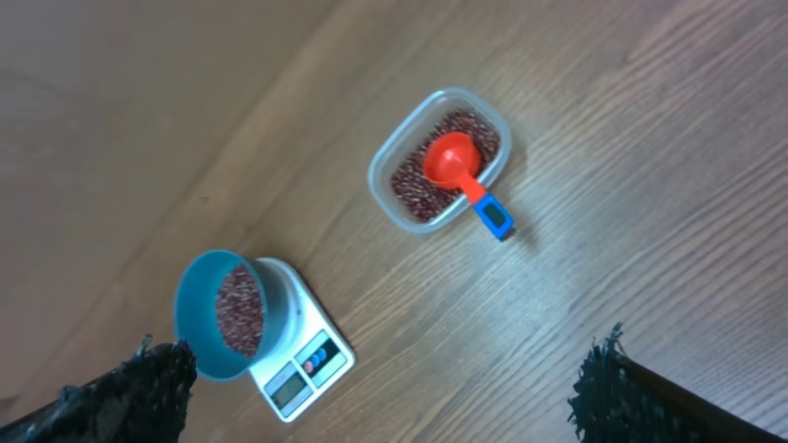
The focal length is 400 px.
Forward gap along the tool axis between gripper tips and the scoop at pixel (452,159)?
(a) 22.9cm
(b) 36.8cm

b

Does the scoop at pixel (452,159) sit on the left-hand side of the gripper in this picture?
(a) Yes
(b) No

b

